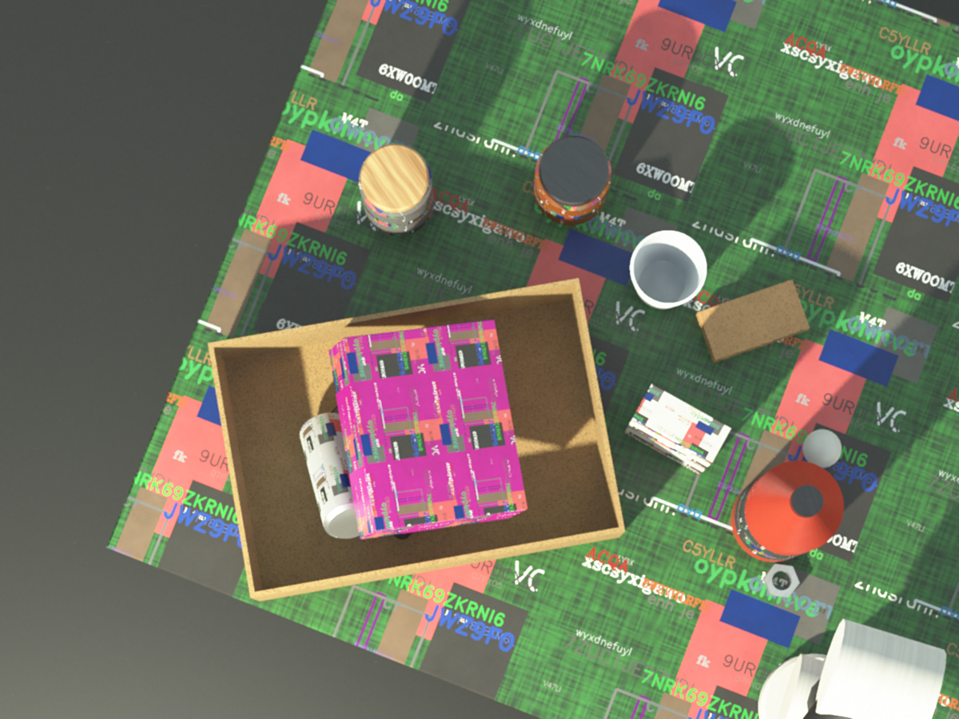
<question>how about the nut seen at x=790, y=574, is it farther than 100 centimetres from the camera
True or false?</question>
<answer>True.</answer>
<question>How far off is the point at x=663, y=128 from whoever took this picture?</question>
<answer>300 centimetres.</answer>
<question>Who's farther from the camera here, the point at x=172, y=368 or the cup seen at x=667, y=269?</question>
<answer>The point at x=172, y=368.</answer>
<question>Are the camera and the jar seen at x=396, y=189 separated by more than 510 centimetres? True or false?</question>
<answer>False.</answer>
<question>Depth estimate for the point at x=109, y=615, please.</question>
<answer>365 centimetres.</answer>
